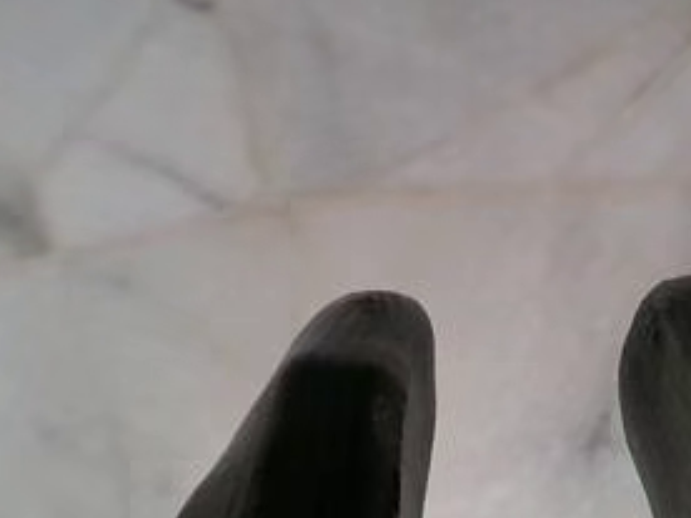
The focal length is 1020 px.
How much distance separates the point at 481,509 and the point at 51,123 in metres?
0.47

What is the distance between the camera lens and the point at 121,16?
830mm

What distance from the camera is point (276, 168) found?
0.76 meters

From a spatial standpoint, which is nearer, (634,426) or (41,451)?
(634,426)

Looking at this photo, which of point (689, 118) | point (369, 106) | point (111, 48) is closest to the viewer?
point (689, 118)

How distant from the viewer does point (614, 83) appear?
64.5cm

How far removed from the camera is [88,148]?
2.767 feet

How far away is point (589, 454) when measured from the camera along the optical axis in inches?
25.95

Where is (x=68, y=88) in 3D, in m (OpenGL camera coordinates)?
(-0.222, 0.137, -0.852)

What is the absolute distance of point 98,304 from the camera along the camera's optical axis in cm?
84.3

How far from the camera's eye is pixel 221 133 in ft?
2.56

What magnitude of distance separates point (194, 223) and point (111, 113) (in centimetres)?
11.9

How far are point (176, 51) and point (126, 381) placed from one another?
26.3cm

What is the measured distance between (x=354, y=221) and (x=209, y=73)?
6.66 inches

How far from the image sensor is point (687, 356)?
7.9 centimetres

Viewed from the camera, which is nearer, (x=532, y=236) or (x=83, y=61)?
(x=532, y=236)

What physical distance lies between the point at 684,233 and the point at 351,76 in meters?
0.26

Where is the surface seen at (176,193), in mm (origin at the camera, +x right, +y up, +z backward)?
(-129, 49, -803)

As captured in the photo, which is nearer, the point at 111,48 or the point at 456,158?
the point at 456,158

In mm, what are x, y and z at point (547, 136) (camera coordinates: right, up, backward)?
(133, 80, -665)

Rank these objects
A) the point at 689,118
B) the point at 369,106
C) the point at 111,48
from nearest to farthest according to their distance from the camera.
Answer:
the point at 689,118 → the point at 369,106 → the point at 111,48

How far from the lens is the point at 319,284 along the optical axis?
2.436ft

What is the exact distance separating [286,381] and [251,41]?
696 mm
